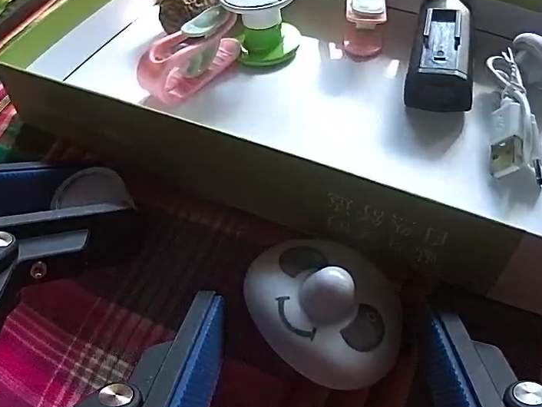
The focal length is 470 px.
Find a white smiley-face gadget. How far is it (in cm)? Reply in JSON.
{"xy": [325, 315], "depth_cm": 10.9}
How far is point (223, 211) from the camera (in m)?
0.155
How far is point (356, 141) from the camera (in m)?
0.174
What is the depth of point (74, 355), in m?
0.122
